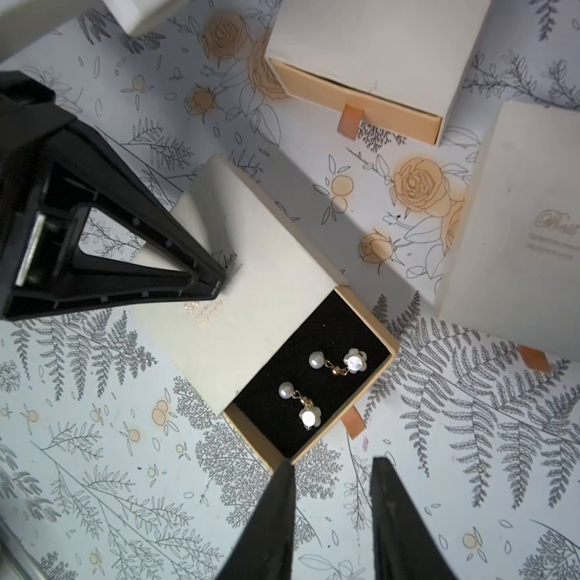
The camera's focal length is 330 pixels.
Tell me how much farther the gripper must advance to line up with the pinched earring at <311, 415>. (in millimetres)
62 millimetres from the fingertips.
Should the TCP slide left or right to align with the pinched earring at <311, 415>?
The answer is left.
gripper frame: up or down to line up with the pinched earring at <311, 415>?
You'd move down.
